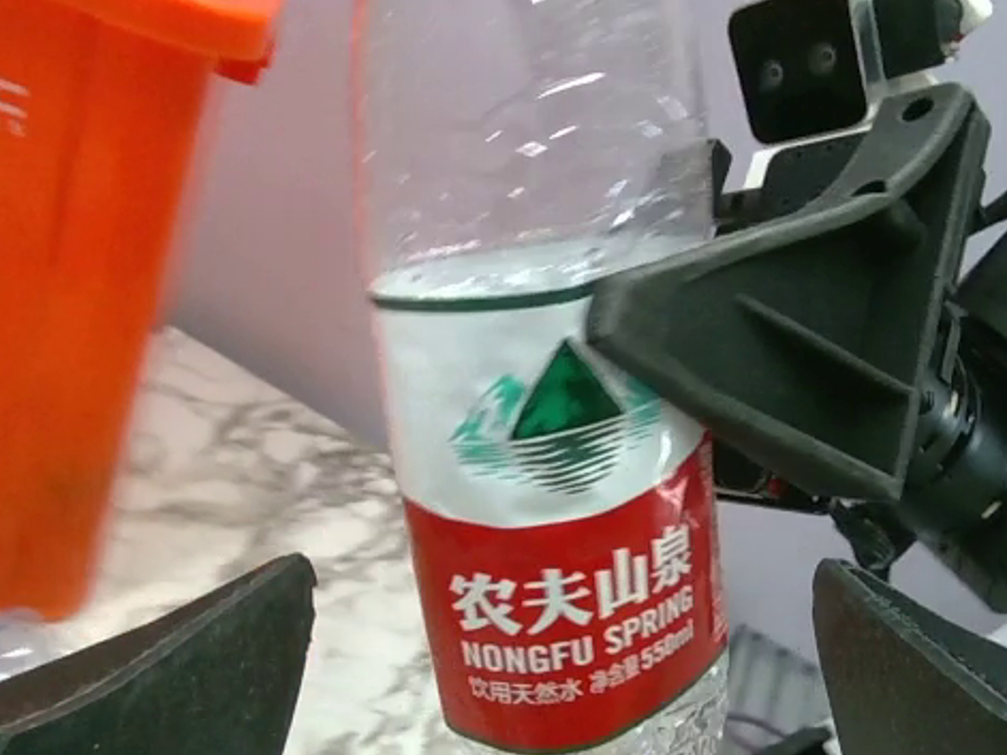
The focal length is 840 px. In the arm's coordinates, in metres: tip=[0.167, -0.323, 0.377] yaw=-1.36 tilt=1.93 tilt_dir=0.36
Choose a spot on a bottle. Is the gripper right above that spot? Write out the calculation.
Bottle: pixel (533, 125)
Where the gripper would land: (542, 617)
Offset right in the picture ≈ -0.032 m
Offset up in the picture ≈ 0.028 m
Picture right, in the arm's axes = (cos(yaw), sin(yaw)) = (cos(-1.36), sin(-1.36)) = (0.209, -0.978)
Picture up, in the arm's axes = (-sin(yaw), cos(yaw)) = (0.978, 0.209)
Move = offset right * picture right + offset up * picture up = -0.032 * (0.209, -0.978) + 0.028 * (0.978, 0.209) = (0.021, 0.037) m
Goal = tip + move = (0.167, -0.323) + (0.021, 0.037) = (0.188, -0.286) m
Length of the move = sqrt(0.021^2 + 0.037^2) = 0.043 m
Lined up (within 0.02 m)? 0.043 >= 0.02, so no
